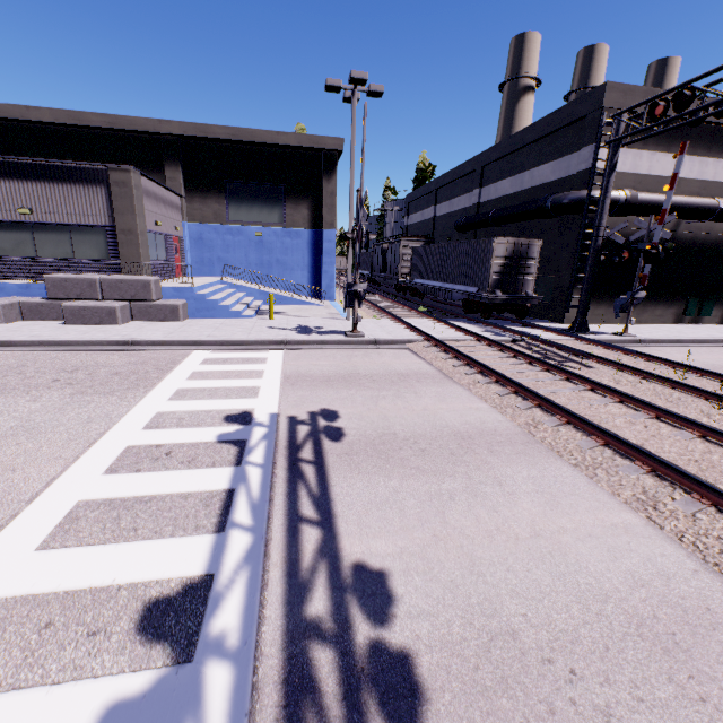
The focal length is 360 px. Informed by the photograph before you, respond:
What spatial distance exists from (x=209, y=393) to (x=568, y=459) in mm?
7281

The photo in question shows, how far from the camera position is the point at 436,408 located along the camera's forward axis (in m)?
7.89

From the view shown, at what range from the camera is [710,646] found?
3037mm

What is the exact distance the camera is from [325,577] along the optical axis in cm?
356

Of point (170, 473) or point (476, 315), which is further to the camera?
point (476, 315)

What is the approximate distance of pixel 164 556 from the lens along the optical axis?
374 cm

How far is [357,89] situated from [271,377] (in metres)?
13.3

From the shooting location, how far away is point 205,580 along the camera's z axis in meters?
3.48

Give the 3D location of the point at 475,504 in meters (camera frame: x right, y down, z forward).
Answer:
(1.49, 1.87, 4.74)

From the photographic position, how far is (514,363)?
11.1 meters

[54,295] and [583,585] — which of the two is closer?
[583,585]

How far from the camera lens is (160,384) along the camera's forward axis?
870cm

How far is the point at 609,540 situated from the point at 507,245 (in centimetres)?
1560

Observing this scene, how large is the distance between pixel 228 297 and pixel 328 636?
61.5 feet

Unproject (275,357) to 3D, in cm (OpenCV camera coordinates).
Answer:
(-275, -13, 1149)

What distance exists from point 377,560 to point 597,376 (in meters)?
9.59

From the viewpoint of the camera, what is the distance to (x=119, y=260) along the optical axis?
55.7 ft

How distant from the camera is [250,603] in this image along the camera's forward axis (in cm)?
326

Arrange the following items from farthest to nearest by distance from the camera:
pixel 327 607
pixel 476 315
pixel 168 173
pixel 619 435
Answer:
pixel 168 173
pixel 476 315
pixel 619 435
pixel 327 607

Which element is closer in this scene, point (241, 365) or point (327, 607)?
point (327, 607)

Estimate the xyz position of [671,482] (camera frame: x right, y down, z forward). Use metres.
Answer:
(4.35, 1.70, 5.07)

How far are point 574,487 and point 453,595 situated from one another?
285 cm

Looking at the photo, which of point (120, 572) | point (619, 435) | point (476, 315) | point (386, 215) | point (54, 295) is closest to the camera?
point (120, 572)
